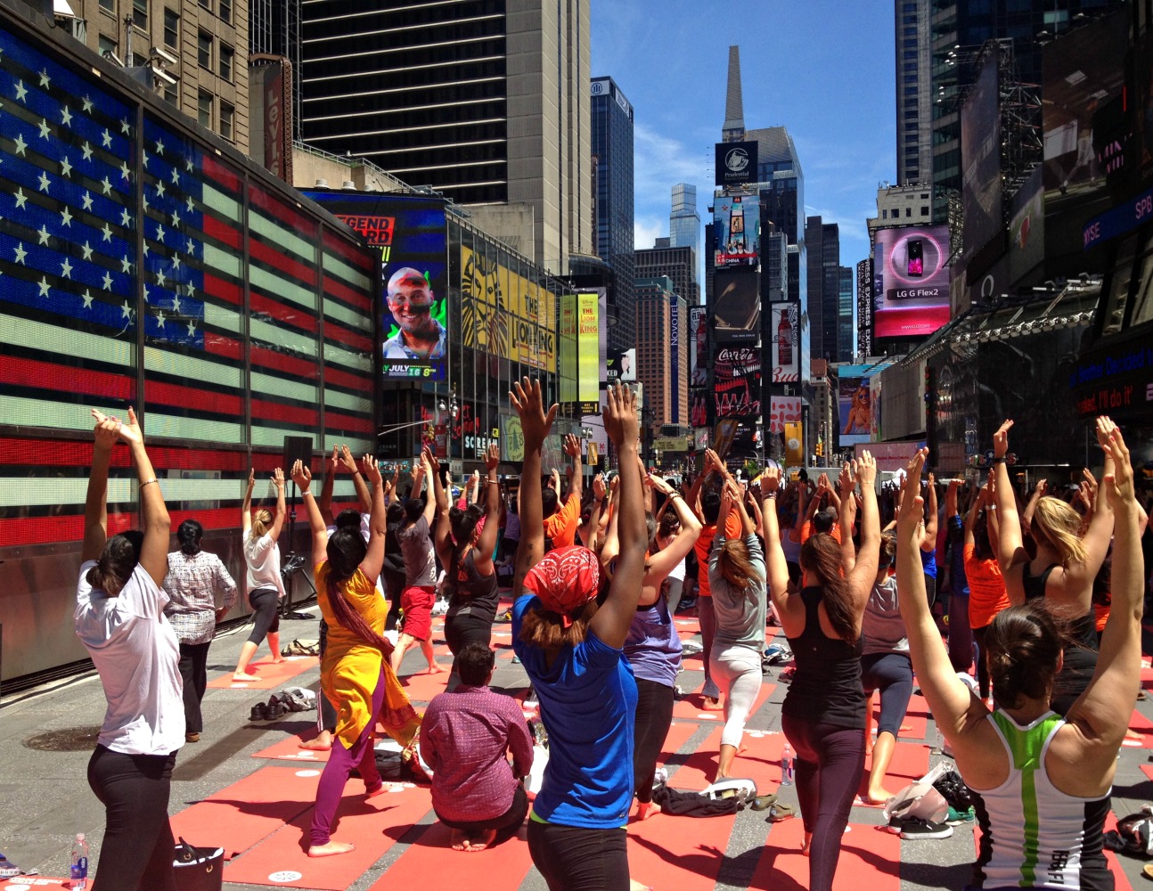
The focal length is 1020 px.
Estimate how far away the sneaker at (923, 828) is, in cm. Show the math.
Edges: (887, 828), (953, 828)
Physical size across the line of sight ~ 41.0 cm
Size in the image = 953 - 887 = 66 px
Distance = focal length * physical size / size in the image = 1020 * 41.0 / 66 = 633.6 cm
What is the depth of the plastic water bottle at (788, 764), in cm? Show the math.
Edges: (788, 743), (787, 785)
Physical size across the line of sight ~ 29.4 cm
Size in the image = sqrt((788 - 787)**2 + (785 - 743)**2) = 42 px
Distance = focal length * physical size / size in the image = 1020 * 29.4 / 42 = 714.0 cm
